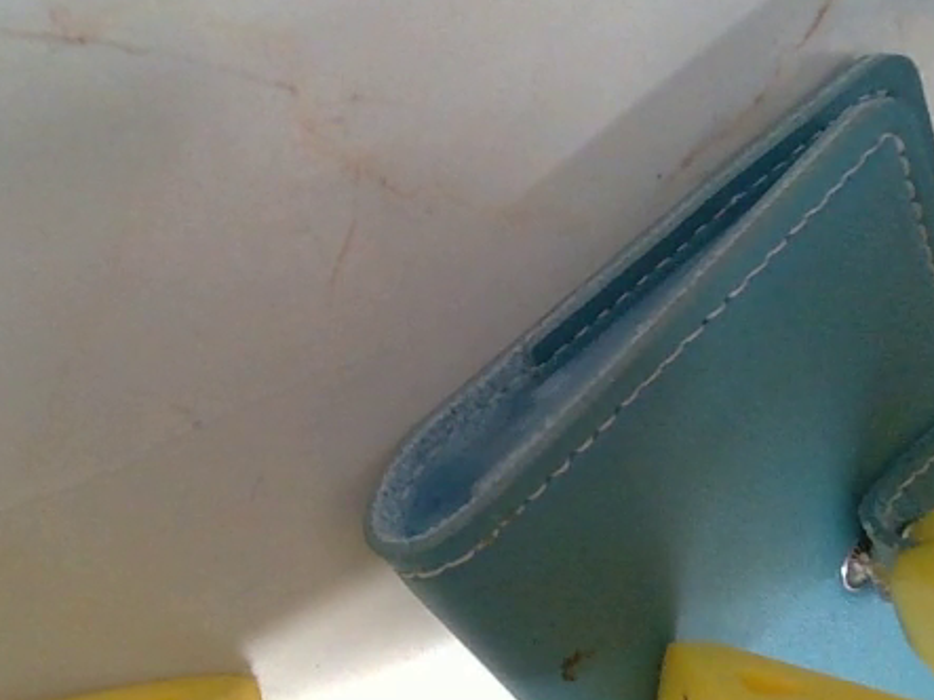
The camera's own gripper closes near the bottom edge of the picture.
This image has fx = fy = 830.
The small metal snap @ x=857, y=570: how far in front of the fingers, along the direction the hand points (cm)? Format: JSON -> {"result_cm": 1.2}
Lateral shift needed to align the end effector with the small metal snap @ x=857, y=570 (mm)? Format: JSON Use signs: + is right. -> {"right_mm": 51}
